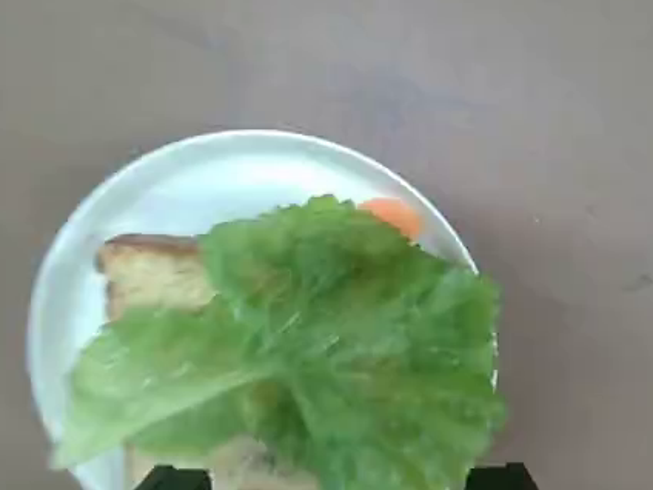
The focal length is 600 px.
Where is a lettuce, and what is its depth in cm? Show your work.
Pixel: (342, 349)
Opposite edges: (126, 314), (503, 405)
Size in pixels = √((503 - 126)² + (405 - 314)²) = 388 px
Actual size ≈ 14.5 cm
Depth = focal length × actual size / size in pixels = 600 × 14.5 / 388 = 22.4 cm
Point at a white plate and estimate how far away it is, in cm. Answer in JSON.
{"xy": [199, 182], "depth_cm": 23.1}
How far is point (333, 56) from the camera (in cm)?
22.9
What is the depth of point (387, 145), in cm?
23.6
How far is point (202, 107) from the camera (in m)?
0.233
